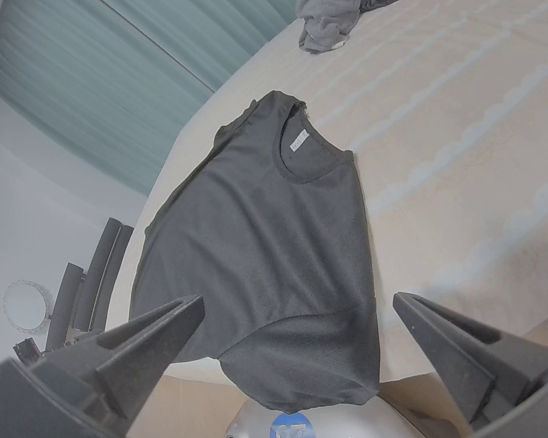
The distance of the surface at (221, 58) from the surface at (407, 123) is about 64.6 inches.
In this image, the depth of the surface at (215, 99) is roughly 39.9 inches.
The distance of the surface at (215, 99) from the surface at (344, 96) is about 39.5 inches.
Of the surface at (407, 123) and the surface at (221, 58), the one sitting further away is the surface at (221, 58).
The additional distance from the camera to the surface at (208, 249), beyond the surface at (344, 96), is 2.6 inches.
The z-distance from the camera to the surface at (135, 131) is 68.8 inches.
